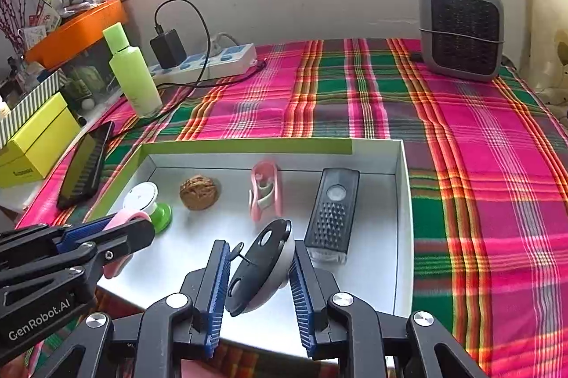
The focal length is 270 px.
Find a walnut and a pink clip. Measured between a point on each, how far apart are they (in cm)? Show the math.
Walnut: pixel (197, 192), depth ≈ 21.0 cm
Pink clip: pixel (266, 188), depth ≈ 19.9 cm
Difference across the image ≈ 5.3 cm
Depth difference = 21.0 - 19.9 = 1.1 cm
Distance = √(difference across the image² + depth difference²) = √(5.3² + 1.1²) = 5.4 cm
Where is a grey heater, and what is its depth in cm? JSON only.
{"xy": [446, 51], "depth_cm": 24.2}
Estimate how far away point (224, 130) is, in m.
0.294
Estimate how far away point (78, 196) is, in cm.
28.3
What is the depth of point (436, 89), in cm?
25.7
